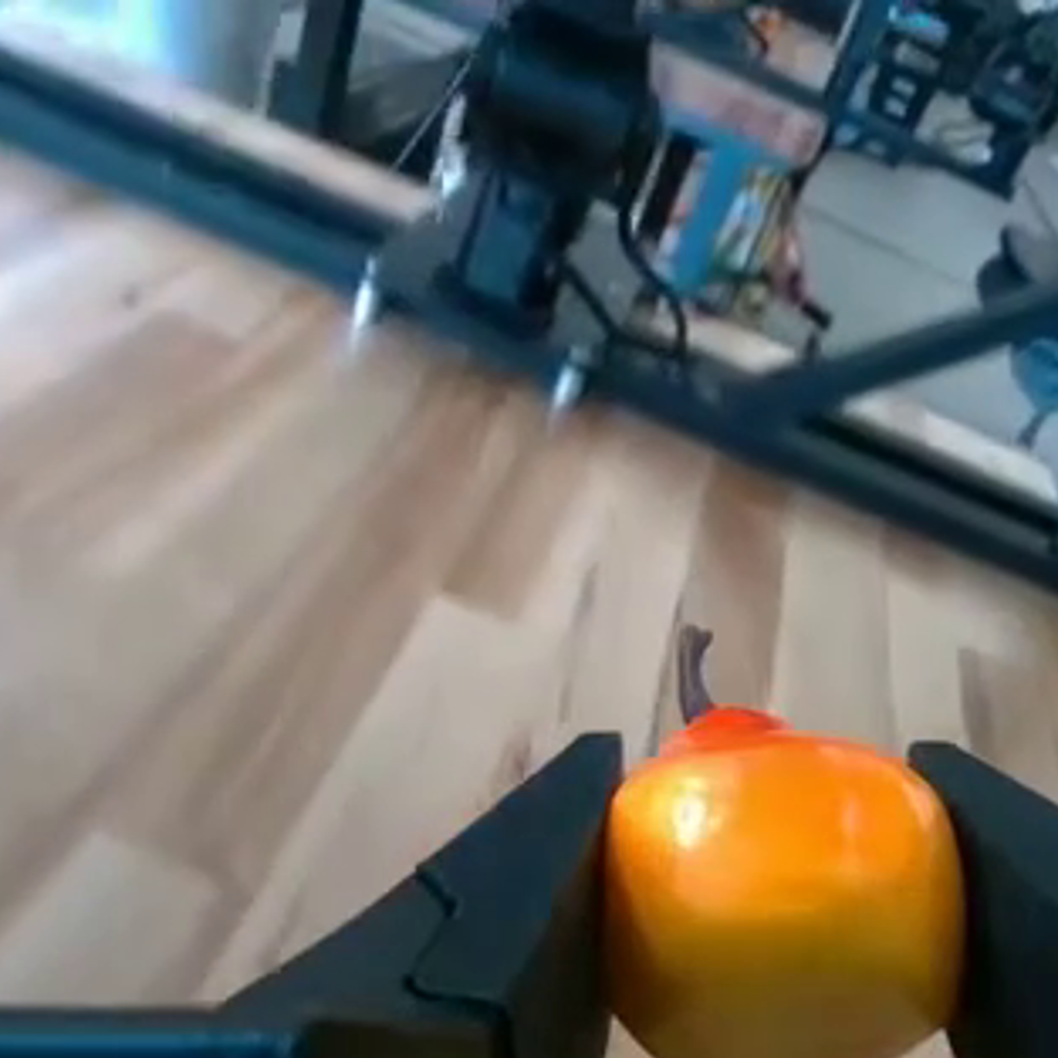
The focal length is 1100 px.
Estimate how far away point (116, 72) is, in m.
0.659
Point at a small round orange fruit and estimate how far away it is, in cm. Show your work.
Pixel: (785, 914)
Edge pixels: (606, 819), (960, 963)
Size in the image = √((960 − 606)² + (963 − 819)²) = 382 px
Real size ≈ 3.0 cm
Depth = focal length × real size ÷ size in the image = 1100 × 3.0 ÷ 382 = 8.6 cm
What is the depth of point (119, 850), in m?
0.282
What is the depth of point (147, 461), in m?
0.411
